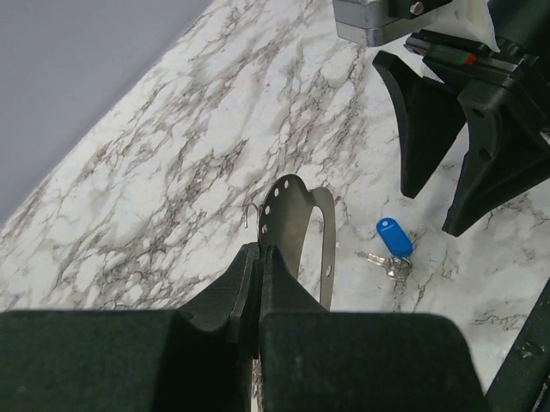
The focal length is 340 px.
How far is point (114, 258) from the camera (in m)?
0.468
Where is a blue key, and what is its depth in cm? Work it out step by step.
Position in the image: (400, 246)
Endpoints: (381, 219), (407, 256)
Size in pixels = sqrt((407 - 381)^2 + (256 - 219)^2) = 45 px
Physical size: about 4.8 cm
Depth = focal length * physical size / size in pixels = 340 * 4.8 / 45 = 36.3 cm
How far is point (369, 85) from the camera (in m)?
0.454
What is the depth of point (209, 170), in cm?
48.2
